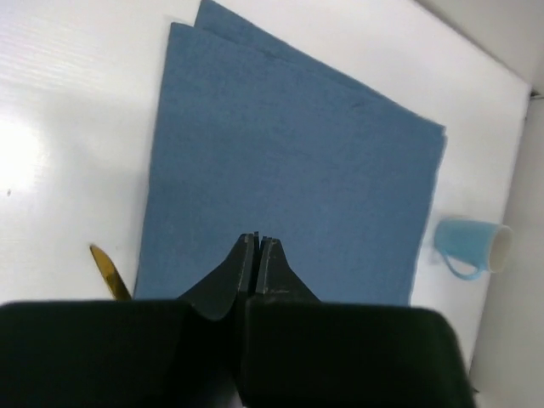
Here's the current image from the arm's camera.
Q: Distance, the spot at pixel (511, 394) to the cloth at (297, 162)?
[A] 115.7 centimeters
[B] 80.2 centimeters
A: B
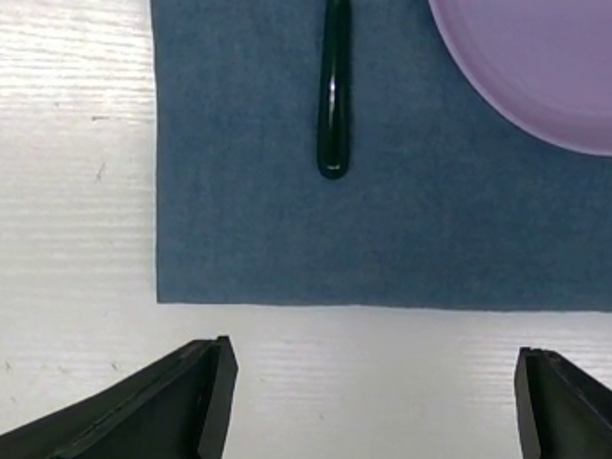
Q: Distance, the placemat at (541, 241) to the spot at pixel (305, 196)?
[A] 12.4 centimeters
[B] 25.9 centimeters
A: A
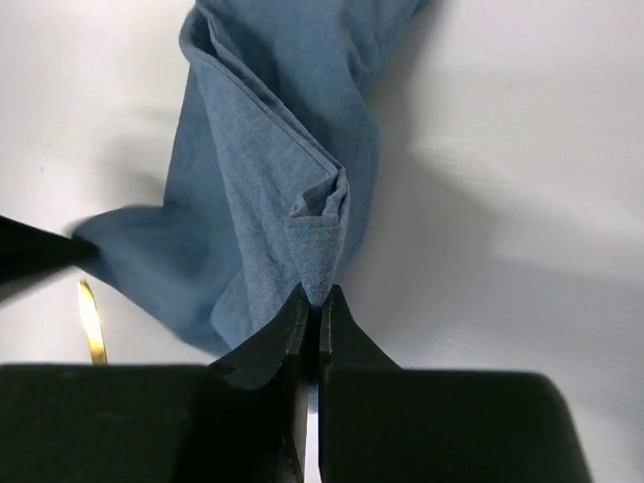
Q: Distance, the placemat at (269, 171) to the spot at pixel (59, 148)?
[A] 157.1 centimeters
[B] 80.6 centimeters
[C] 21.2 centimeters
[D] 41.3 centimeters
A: D
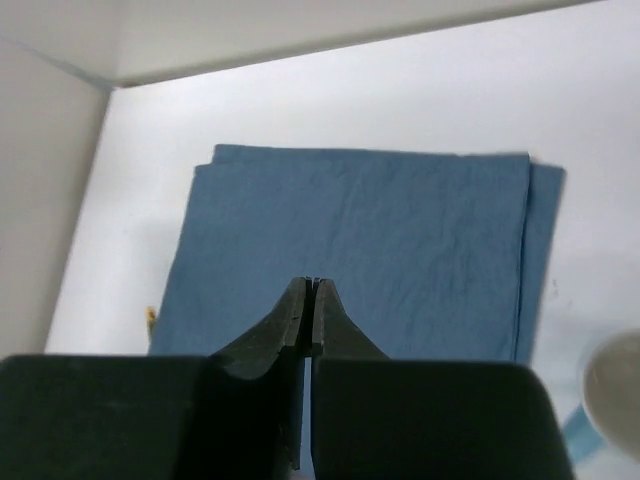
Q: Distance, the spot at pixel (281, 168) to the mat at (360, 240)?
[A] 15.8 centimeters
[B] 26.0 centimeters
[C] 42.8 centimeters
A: A
